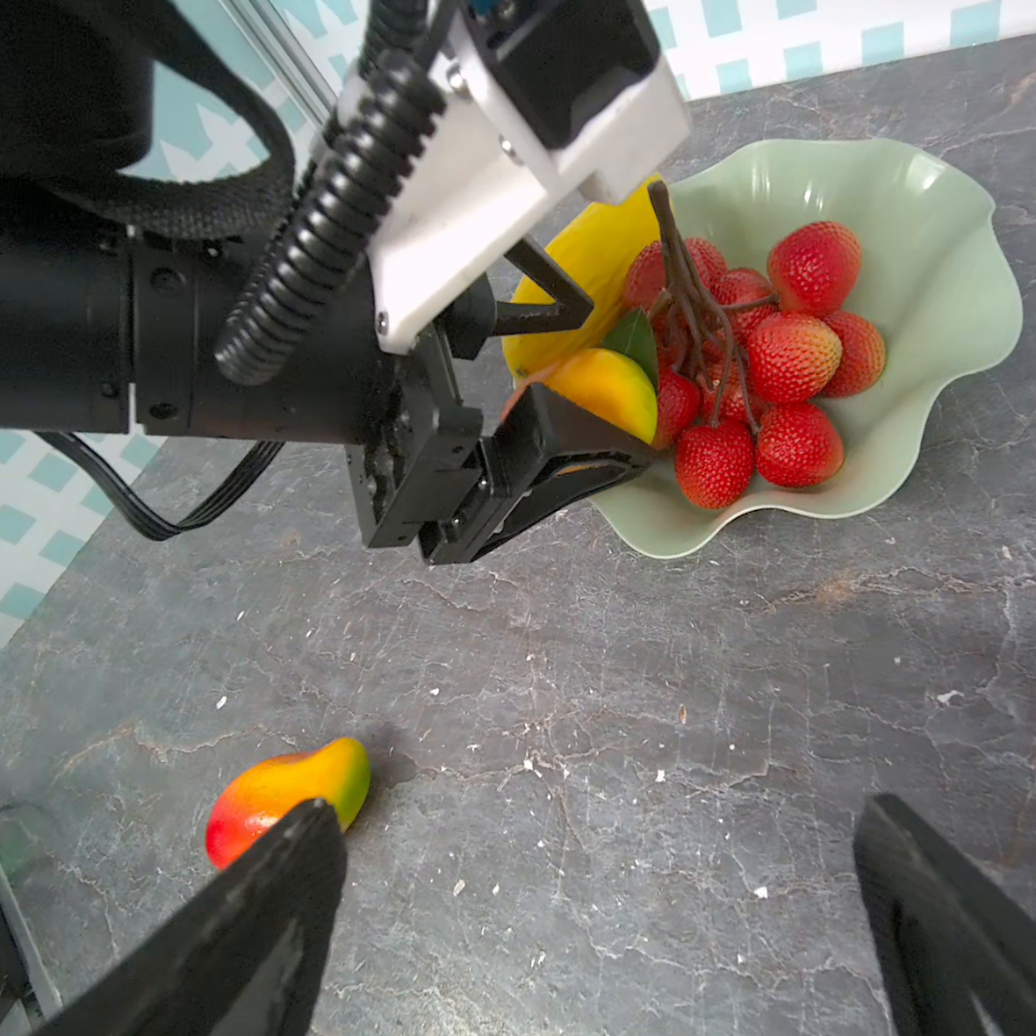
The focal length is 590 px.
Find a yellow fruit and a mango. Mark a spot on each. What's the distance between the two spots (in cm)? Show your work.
Yellow fruit: at (604, 243), depth ≈ 29.6 cm
Mango: at (328, 773), depth ≈ 27.9 cm
Offset across the image ≈ 27.4 cm
Depth offset = 29.6 - 27.9 = 1.7 cm
Total distance = √(offset across the image² + depth offset²) = √(27.4² + 1.7²) = 27.5 cm
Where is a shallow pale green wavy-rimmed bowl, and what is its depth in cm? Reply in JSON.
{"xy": [938, 294], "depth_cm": 25.7}
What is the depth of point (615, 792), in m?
0.26
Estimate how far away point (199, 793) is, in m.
0.35
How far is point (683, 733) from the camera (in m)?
0.26
